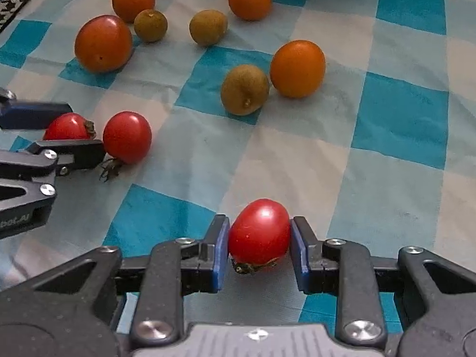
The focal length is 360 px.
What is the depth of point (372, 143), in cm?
18.5
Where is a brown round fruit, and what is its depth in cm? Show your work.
Location: (246, 85)
Edge pixels: (245, 64), (245, 115)
Size in the image = 115 - 64 = 51 px
True size ≈ 2.8 cm
Distance from the camera = focal length × true size / size in the image = 360 × 2.8 / 51 = 19.8 cm
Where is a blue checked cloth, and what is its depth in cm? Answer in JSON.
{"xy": [463, 126], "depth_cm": 18.2}
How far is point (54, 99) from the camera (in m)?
0.230
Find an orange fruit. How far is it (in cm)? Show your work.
Location: (296, 72)
Edge pixels: (297, 40), (297, 98)
Size in the image = 98 - 40 = 58 px
True size ≈ 3.3 cm
Distance from the camera = focal length × true size / size in the image = 360 × 3.3 / 58 = 20.5 cm
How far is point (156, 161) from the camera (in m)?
0.196
